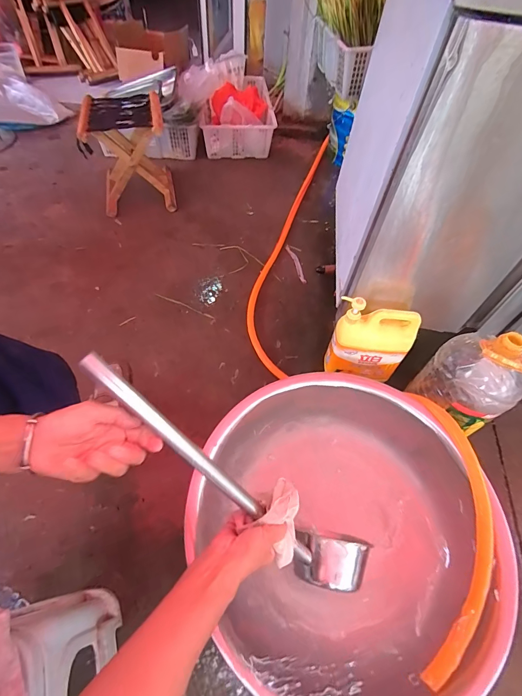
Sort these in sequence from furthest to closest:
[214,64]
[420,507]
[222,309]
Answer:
[214,64]
[222,309]
[420,507]

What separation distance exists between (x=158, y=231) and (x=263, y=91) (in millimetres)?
906

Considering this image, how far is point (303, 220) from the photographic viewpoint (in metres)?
1.393

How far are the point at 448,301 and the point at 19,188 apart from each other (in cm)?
169.5

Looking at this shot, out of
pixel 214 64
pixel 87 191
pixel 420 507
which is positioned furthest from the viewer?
pixel 214 64

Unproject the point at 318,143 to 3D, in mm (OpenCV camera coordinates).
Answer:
(282, -1010, 1688)

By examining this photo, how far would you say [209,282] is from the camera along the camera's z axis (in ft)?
3.747

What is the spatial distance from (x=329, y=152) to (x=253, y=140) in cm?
35.6

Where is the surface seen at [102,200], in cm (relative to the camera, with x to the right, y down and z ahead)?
(-61.8, -57.6, 133.6)

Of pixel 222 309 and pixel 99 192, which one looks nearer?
pixel 222 309

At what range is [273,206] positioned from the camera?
56.69 inches

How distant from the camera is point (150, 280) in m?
1.151

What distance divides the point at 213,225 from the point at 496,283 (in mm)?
977

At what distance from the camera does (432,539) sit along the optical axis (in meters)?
0.611

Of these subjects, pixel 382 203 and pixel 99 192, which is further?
pixel 99 192

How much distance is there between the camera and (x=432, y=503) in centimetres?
64.4

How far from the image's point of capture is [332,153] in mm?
1550

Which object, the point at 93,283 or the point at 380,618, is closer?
the point at 380,618

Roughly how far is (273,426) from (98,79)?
2399 millimetres

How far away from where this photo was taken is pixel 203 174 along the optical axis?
1.570 m

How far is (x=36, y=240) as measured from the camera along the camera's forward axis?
124.8cm

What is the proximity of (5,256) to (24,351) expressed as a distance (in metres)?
0.845

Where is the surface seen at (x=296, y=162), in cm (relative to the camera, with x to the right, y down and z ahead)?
(16.8, -88.2, 162.4)
